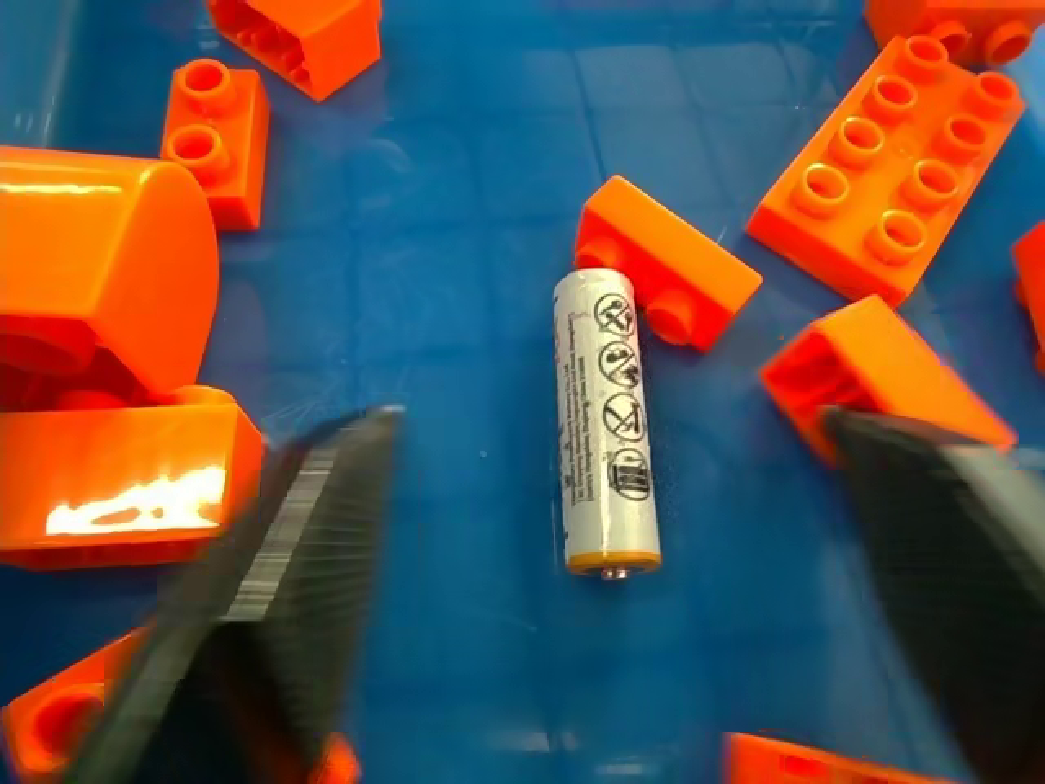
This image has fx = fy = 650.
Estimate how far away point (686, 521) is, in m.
0.113
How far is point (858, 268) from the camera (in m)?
0.127
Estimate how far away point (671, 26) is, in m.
0.163
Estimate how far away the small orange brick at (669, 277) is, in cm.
12.1
